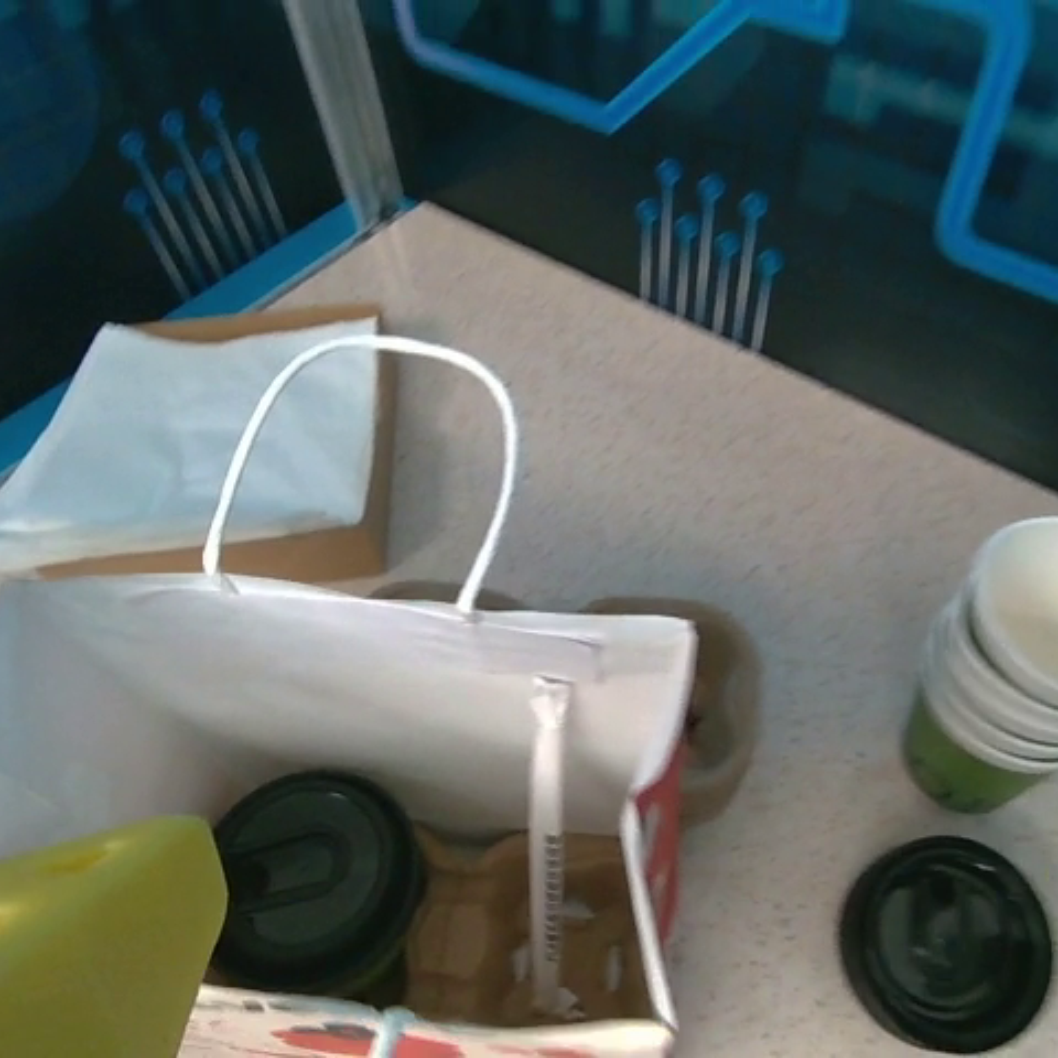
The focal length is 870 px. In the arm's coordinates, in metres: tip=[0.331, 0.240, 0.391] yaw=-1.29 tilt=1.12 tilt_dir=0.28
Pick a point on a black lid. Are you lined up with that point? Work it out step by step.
Black lid: at (946, 942)
Spot straight below the gripper: (641, 1031)
Error right in the image ≈ 0.143 m
Error up in the image ≈ 0.066 m
Image right, in the arm's axes = (cos(yaw), sin(yaw)) = (cos(-1.29), sin(-1.29)) = (0.277, -0.961)
Image up, in the arm's axes = (-sin(yaw), cos(yaw)) = (0.961, 0.277)
Move = error right · image right + error up · image up = 0.143 · (0.277, -0.961) + 0.066 · (0.961, 0.277) = (0.103, -0.119) m
New position = tip + move = (0.331, 0.240) + (0.103, -0.119) = (0.434, 0.121) m
Distance to move = √(0.103² + (-0.119)²) = 0.157 m
Lined up (within 0.02 m)? 0.157 ≥ 0.02, so no
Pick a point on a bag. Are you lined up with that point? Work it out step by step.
Bag: at (157, 693)
Spot straight below the gripper: (641, 1031)
Error right in the image ≈ -0.180 m
Error up in the image ≈ 0.123 m
Image right, in the arm's axes = (cos(yaw), sin(yaw)) = (cos(-1.29), sin(-1.29)) = (0.277, -0.961)
Image up, in the arm's axes = (-sin(yaw), cos(yaw)) = (0.961, 0.277)
Move = error right · image right + error up · image up = -0.180 · (0.277, -0.961) + 0.123 · (0.961, 0.277) = (0.068, 0.207) m
New position = tip + move = (0.331, 0.240) + (0.068, 0.207) = (0.399, 0.447) m
Distance to move = √(0.068² + 0.207²) = 0.218 m
Lined up (within 0.02 m)? 0.218 ≥ 0.02, so no
